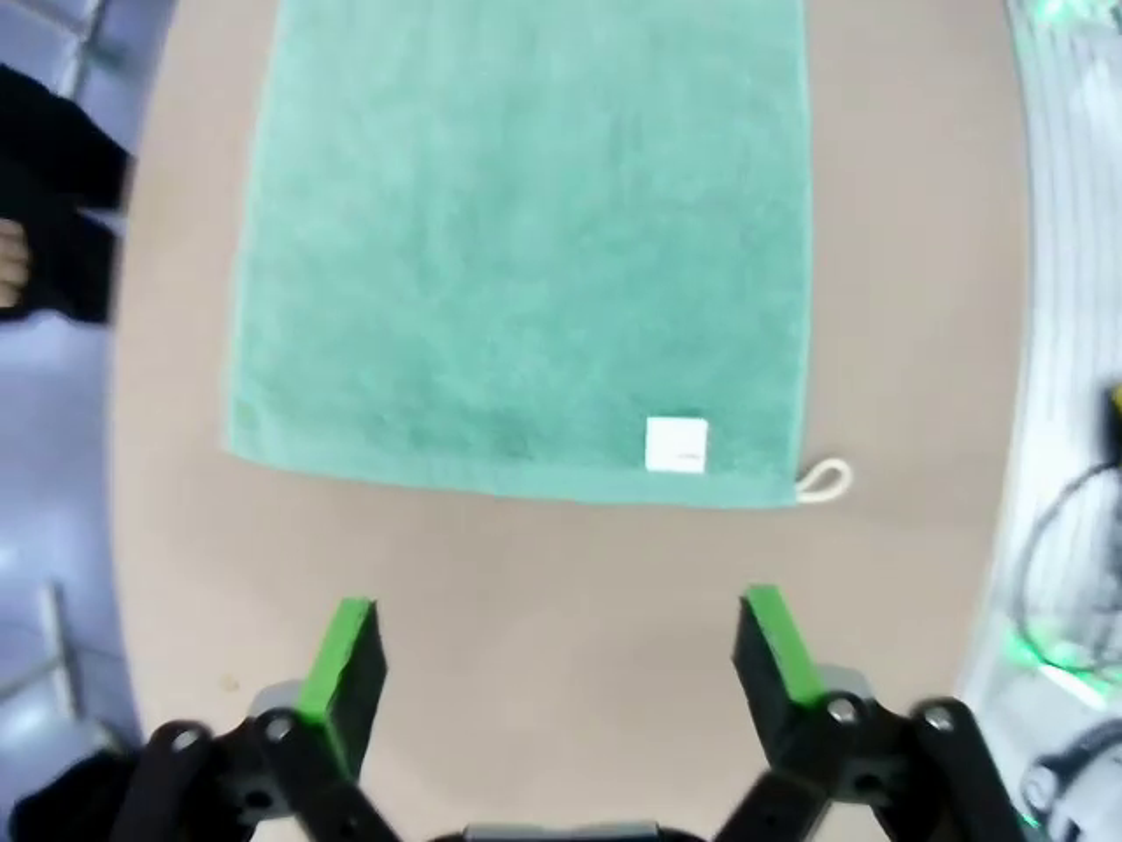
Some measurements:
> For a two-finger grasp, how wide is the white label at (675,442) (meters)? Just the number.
0.033
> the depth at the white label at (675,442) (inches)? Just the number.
13.4
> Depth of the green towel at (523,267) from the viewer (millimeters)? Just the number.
336
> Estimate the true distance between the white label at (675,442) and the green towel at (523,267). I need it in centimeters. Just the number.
12.6
